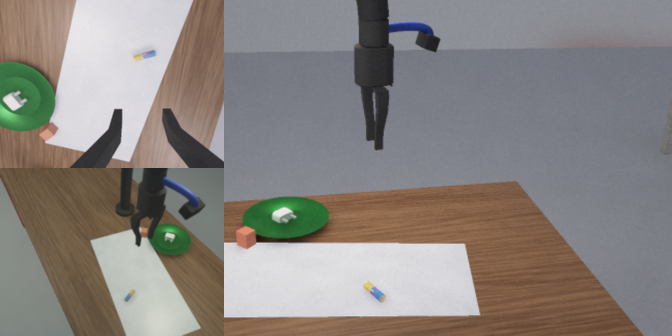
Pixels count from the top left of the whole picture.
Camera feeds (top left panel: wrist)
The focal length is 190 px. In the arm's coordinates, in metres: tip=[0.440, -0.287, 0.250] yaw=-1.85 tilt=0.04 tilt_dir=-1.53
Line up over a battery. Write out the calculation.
Battery: pixel (144, 55)
Where the gripper would land: (130, 53)
Gap right in the image ≈ 0.030 m
Gap up in the image ≈ -0.004 m
Image right, in the arm's axes = (cos(yaw), sin(yaw)) = (cos(-1.85), sin(-1.85)) = (-0.276, -0.961)
Image up, in the arm's axes = (-sin(yaw), cos(yaw)) = (0.961, -0.276)
Move = gap right × image right + gap up × image up = 0.030 × (-0.276, -0.961) + (-0.004) × (0.961, -0.276) = (-0.012, -0.028) m
Goal = tip + move = (0.440, -0.287) + (-0.012, -0.028) = (0.428, -0.315) m
Distance to move = √((-0.012)² + (-0.028)²) = 0.030 m
Lined up already (within 0.02 m)? 0.030 ≥ 0.02, so no
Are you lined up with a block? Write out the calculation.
Block: pixel (49, 131)
Where the gripper would land: (130, 53)
Gap right in the image ≈ -0.193 m
Gap up in the image ≈ -0.179 m
Image right, in the arm's axes = (cos(yaw), sin(yaw)) = (cos(-1.85), sin(-1.85)) = (-0.276, -0.961)
Image up, in the arm's axes = (-sin(yaw), cos(yaw)) = (0.961, -0.276)
Move = gap right × image right + gap up × image up = -0.193 × (-0.276, -0.961) + (-0.179) × (0.961, -0.276) = (-0.119, 0.235) m
Goal = tip + move = (0.440, -0.287) + (-0.119, 0.235) = (0.321, -0.052) m
Distance to move = √((-0.119)² + 0.235²) = 0.263 m
Lined up (within 0.02 m)? 0.263 ≥ 0.02, so no
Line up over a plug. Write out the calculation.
Plug: pixel (14, 100)
Where the gripper would land: (130, 53)
Gap right in the image ≈ -0.262 m
Gap up in the image ≈ -0.102 m
Image right, in the arm's axes = (cos(yaw), sin(yaw)) = (cos(-1.85), sin(-1.85)) = (-0.276, -0.961)
Image up, in the arm's axes = (-sin(yaw), cos(yaw)) = (0.961, -0.276)
Move = gap right × image right + gap up × image up = -0.262 × (-0.276, -0.961) + (-0.102) × (0.961, -0.276) = (-0.026, 0.280) m
Goal = tip + move = (0.440, -0.287) + (-0.026, 0.280) = (0.414, -0.007) m
Distance to move = √((-0.026)² + 0.280²) = 0.281 m
Lined up already (within 0.02 m)? 0.281 ≥ 0.02, so no
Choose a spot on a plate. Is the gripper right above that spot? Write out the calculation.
Plate: pixel (10, 82)
Where the gripper would land: (130, 53)
Gap right in the image ≈ -0.273 m
Gap up in the image ≈ -0.066 m
Image right, in the arm's axes = (cos(yaw), sin(yaw)) = (cos(-1.85), sin(-1.85)) = (-0.276, -0.961)
Image up, in the arm's axes = (-sin(yaw), cos(yaw)) = (0.961, -0.276)
Move = gap right × image right + gap up × image up = -0.273 × (-0.276, -0.961) + (-0.066) × (0.961, -0.276) = (0.012, 0.281) m
Goal = tip + move = (0.440, -0.287) + (0.012, 0.281) = (0.452, -0.006) m
Distance to move = √(0.012² + 0.281²) = 0.281 m
Lined up (within 0.02 m)? 0.281 ≥ 0.02, so no
